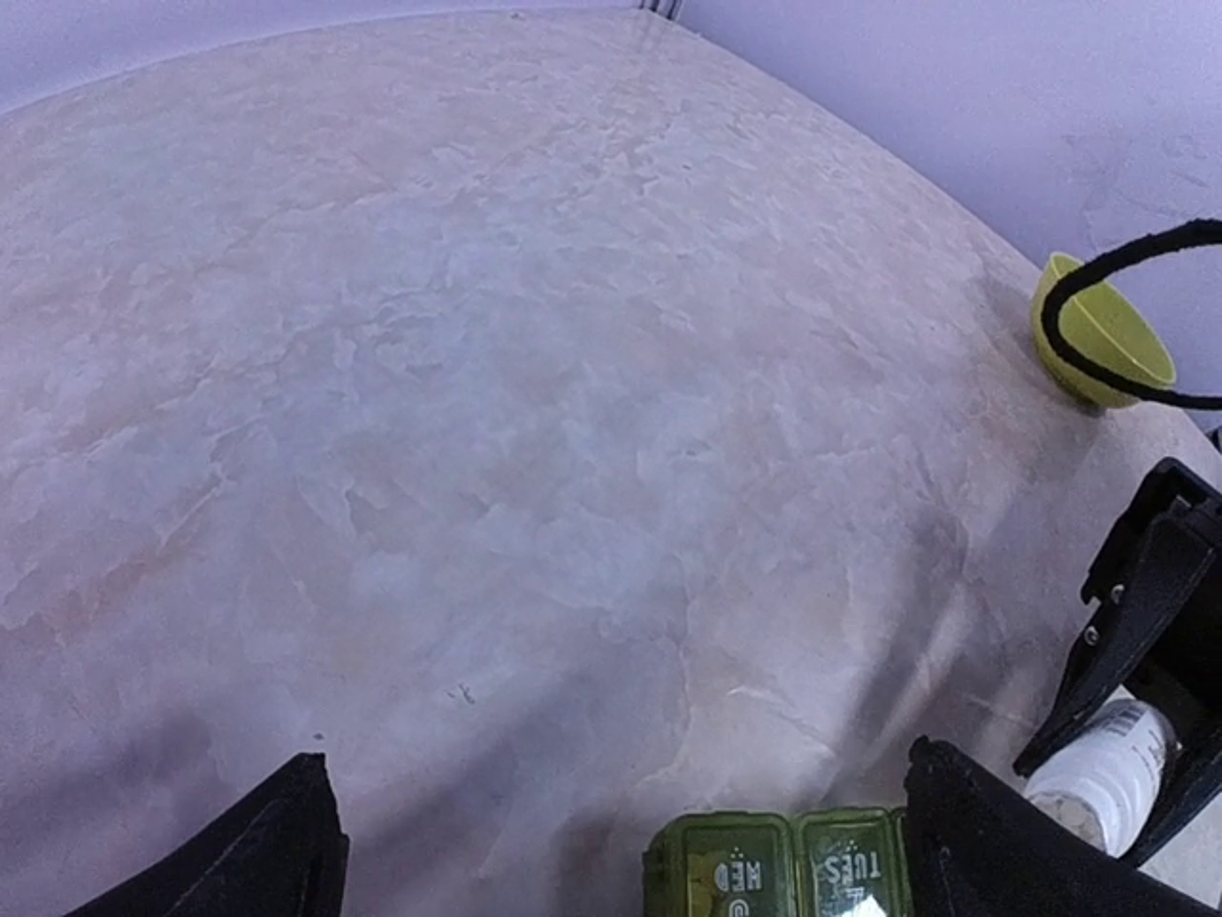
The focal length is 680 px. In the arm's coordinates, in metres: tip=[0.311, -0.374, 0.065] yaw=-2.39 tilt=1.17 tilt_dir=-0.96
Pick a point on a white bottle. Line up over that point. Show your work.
White bottle: at (1096, 788)
Going straight down, the gripper lands at: (548, 839)
Gap right in the image: about 0.105 m
Gap up in the image: about -0.009 m (measured in the arm's xy plane; from this camera angle, the point appears above the landing spot)
Image right, in the arm's axes = (cos(yaw), sin(yaw)) = (cos(-2.39), sin(-2.39)) = (-0.731, -0.683)
Image up, in the arm's axes = (-sin(yaw), cos(yaw)) = (0.683, -0.731)
Move = gap right * image right + gap up * image up = 0.105 * (-0.731, -0.683) + (-0.009) * (0.683, -0.731) = (-0.083, -0.065) m
Goal = tip + move = (0.311, -0.374) + (-0.083, -0.065) = (0.228, -0.439) m
Distance to move = sqrt((-0.083)^2 + (-0.065)^2) = 0.105 m
Lined up before the move (within 0.02 m)? 0.105 >= 0.02, so no
